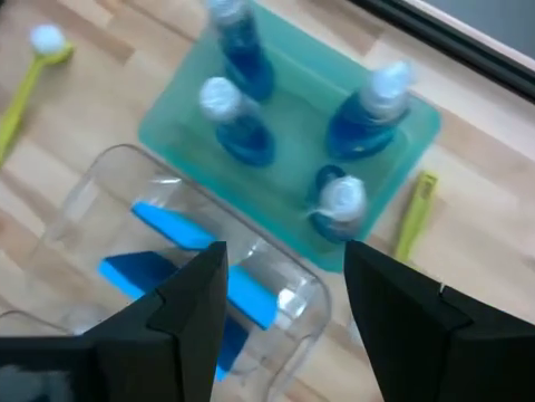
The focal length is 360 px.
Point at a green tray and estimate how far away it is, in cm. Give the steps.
Location: (320, 76)
Edges: (235, 206), (340, 53)
Span in pixels = √((340 - 235)² + (206 - 53)²) = 186 px
True span ≈ 21.6 cm
Distance = focal length × true span / span in pixels = 360 × 21.6 / 186 = 41.8 cm
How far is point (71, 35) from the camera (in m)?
0.47
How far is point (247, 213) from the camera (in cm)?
42.1
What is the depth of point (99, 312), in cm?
43.5
